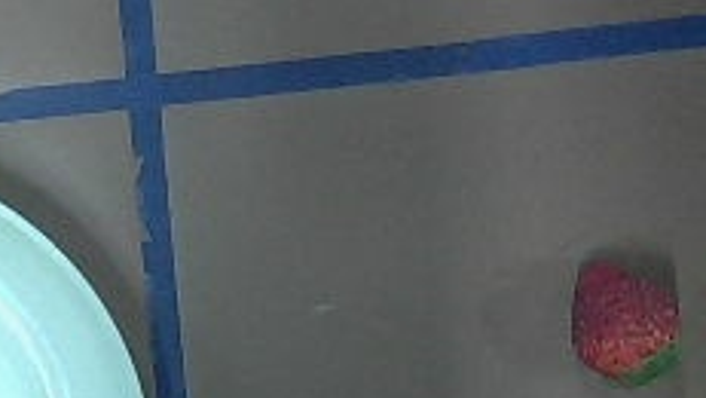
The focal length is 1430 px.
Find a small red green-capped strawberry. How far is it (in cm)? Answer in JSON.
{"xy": [625, 316], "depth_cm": 43.1}
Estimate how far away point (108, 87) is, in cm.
44.2
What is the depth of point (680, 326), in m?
0.46
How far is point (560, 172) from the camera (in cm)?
44.8
